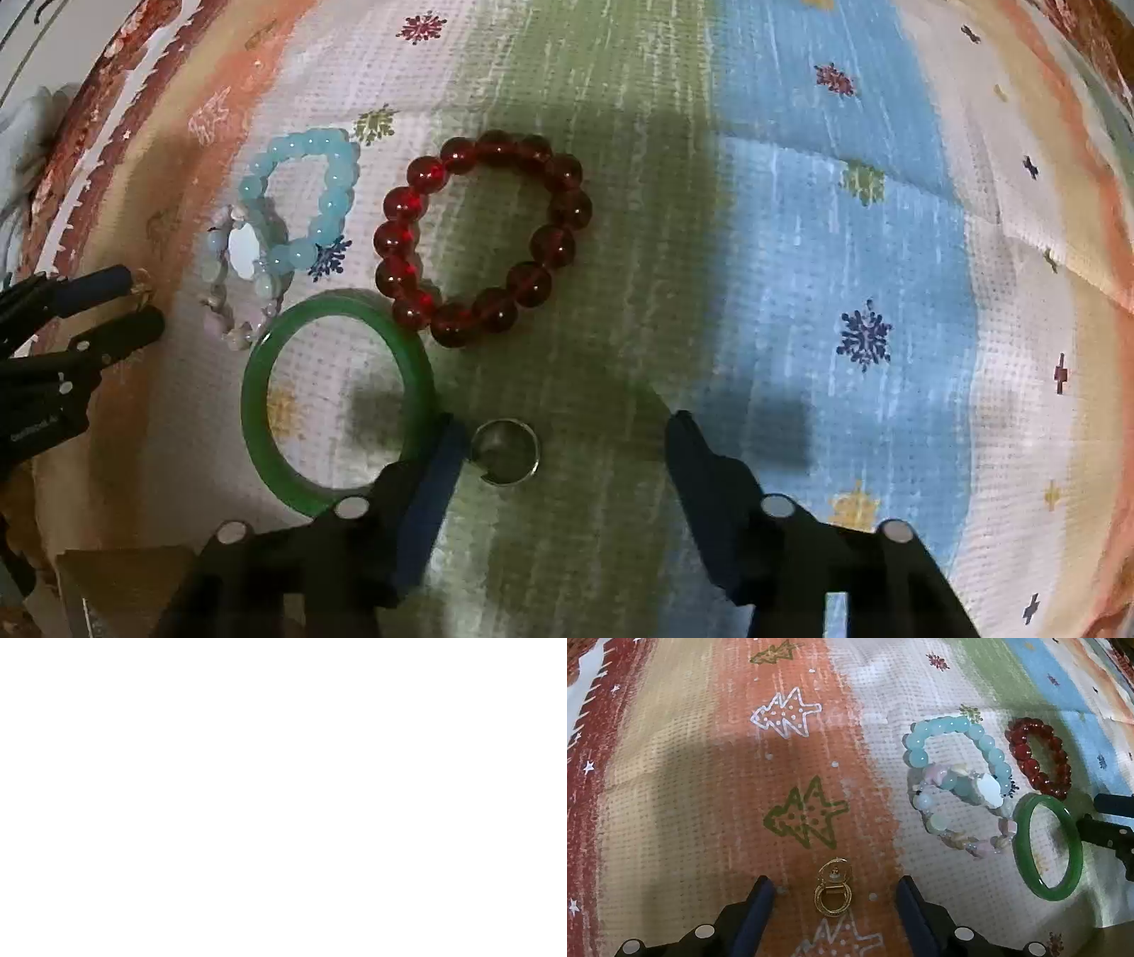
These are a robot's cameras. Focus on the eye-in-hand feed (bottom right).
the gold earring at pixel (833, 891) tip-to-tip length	28 millimeters
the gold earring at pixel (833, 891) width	16 millimeters
